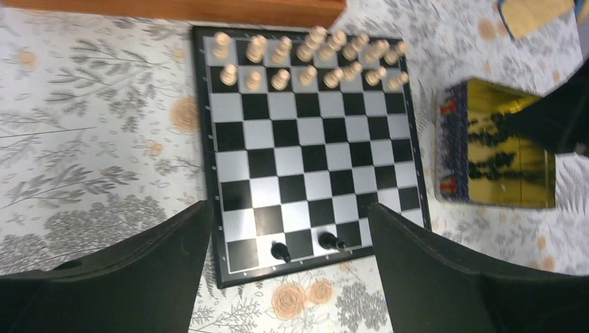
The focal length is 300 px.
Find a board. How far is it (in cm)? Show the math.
Pixel: (312, 146)
Endpoints: (299, 32), (324, 265)
Size in pixels = sqrt((324 - 299)^2 + (265 - 32)^2) = 234 px
Real size: about 27.9 cm
Depth = focal length * real size / size in pixels = 300 * 27.9 / 234 = 35.8 cm
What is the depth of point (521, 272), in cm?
6.3
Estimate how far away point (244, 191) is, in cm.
32.2
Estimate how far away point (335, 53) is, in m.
0.374
